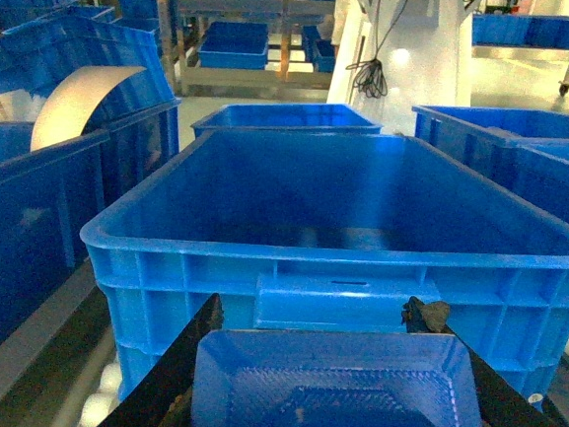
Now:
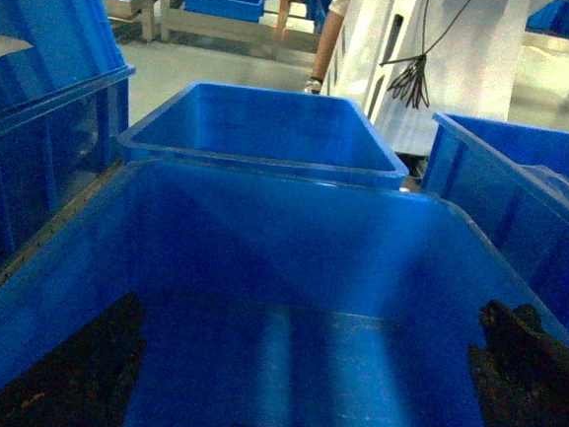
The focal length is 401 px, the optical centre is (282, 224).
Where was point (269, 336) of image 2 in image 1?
[304, 241]
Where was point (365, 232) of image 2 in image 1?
[359, 164]
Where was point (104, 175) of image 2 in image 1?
hidden
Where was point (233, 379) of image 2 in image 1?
hidden
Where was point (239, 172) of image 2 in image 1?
[273, 132]
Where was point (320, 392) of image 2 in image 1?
hidden
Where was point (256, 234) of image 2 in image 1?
[288, 174]
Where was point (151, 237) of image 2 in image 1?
[220, 182]
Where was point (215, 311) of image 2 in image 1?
[265, 231]
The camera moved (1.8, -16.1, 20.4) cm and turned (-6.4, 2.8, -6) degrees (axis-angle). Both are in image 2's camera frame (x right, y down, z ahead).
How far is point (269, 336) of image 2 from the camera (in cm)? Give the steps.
Same point in image 1: (304, 241)
Lens distortion: small
Corrected for the turn = (304, 241) rotated by (6.4, -2.8, 6) degrees = (285, 197)
Disparity in y = 197 - 336 = -139 px
Pixels from centre = 197 - 224 = -27 px
Depth = (focal length * move down - pixels from centre * move ahead) / disparity = (401 * (-16.1) - (-27) * 20.4) / (-139) = (-6456.1 - (-550.8)) / (-139) = -5905.3 / (-139) = 42.5 cm
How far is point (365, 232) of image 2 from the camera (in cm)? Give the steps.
Same point in image 1: (359, 164)
Lens distortion: small
Corrected for the turn = (359, 164) rotated by (6.4, -2.8, 6) degrees = (349, 126)
Disparity in y = 126 - 232 = -106 px
Pixels from centre = 126 - 224 = -98 px
Depth = (focal length * move down - pixels from centre * move ahead) / disparity = (401 * (-16.1) - (-98) * 20.4) / (-106) = (-6456.1 - (-1999.2)) / (-106) = -4456.9 / (-106) = 42.0 cm
